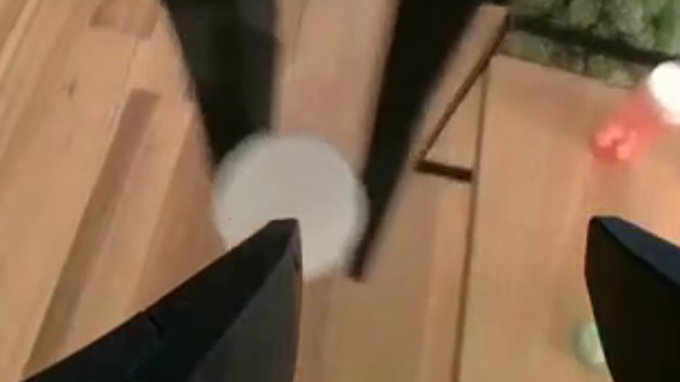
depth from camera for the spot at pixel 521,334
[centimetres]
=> 31.9 cm
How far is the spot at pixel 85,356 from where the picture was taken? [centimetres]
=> 6.8 cm
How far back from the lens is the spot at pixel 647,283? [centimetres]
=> 8.5 cm
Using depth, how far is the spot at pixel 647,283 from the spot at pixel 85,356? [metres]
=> 0.062 m
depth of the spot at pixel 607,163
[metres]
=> 0.359 m
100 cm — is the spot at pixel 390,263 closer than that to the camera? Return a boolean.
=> true
